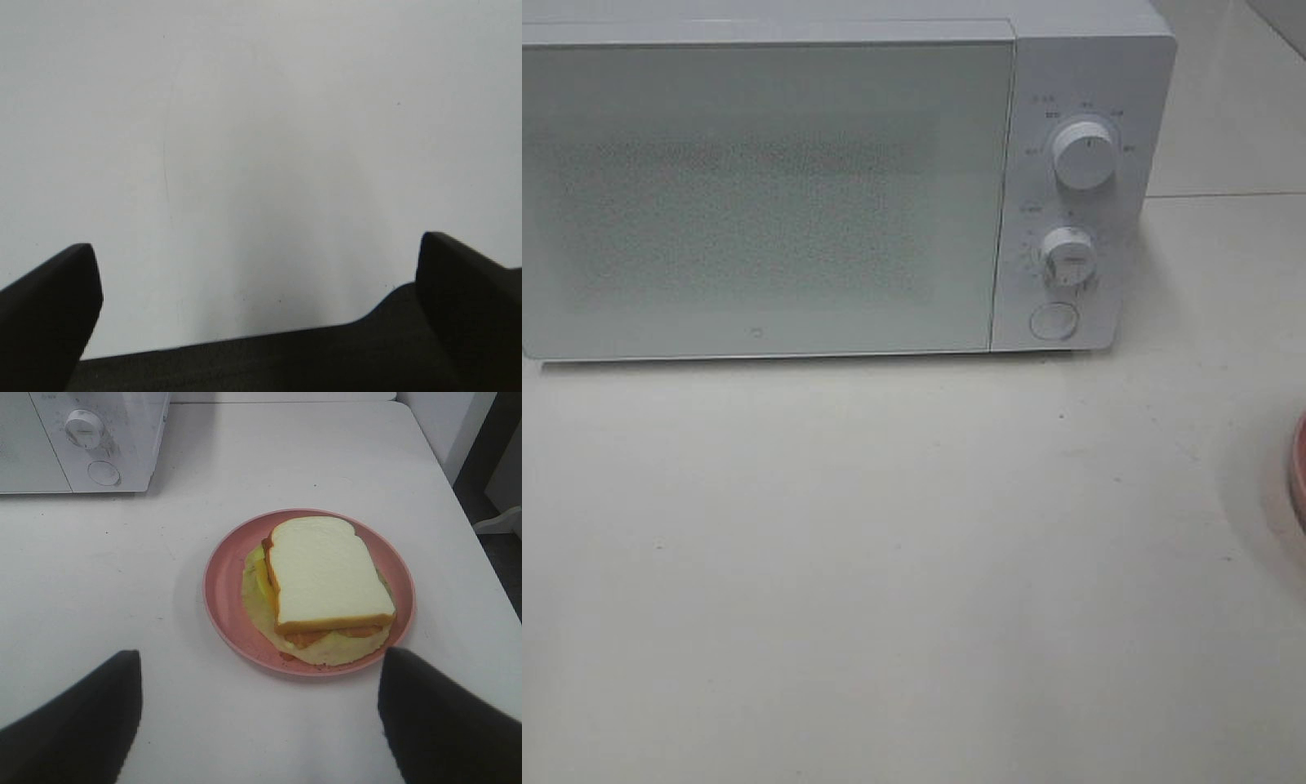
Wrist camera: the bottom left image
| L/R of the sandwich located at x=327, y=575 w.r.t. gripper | Right |
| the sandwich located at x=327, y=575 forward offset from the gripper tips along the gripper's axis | 25.6 cm |
